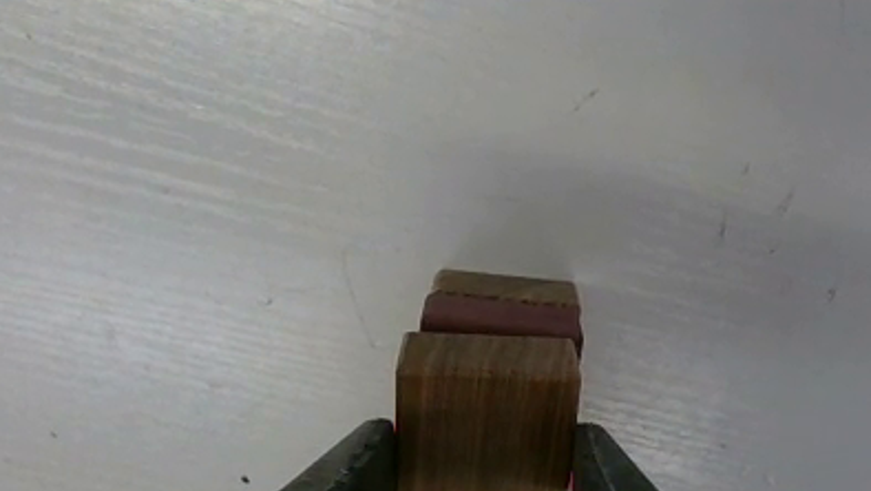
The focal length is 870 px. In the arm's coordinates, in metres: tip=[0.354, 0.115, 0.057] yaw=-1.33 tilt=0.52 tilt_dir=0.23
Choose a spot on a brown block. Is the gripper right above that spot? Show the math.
Brown block: pixel (487, 405)
Going straight down, the gripper lands at: (480, 443)
Offset right in the picture ≈ 0.001 m
Offset up in the picture ≈ 0.012 m
Picture right, in the arm's axes = (cos(yaw), sin(yaw)) = (cos(-1.33), sin(-1.33)) = (0.238, -0.971)
Picture up, in the arm's axes = (-sin(yaw), cos(yaw)) = (0.971, 0.238)
Move = offset right × picture right + offset up × picture up = 0.001 × (0.238, -0.971) + 0.012 × (0.971, 0.238) = (0.012, 0.002) m
Goal = tip + move = (0.354, 0.115) + (0.012, 0.002) = (0.366, 0.117) m
Length of the move = √(0.012² + 0.002²) = 0.012 m
Lined up (within 0.02 m)? 0.012 < 0.02, so yes
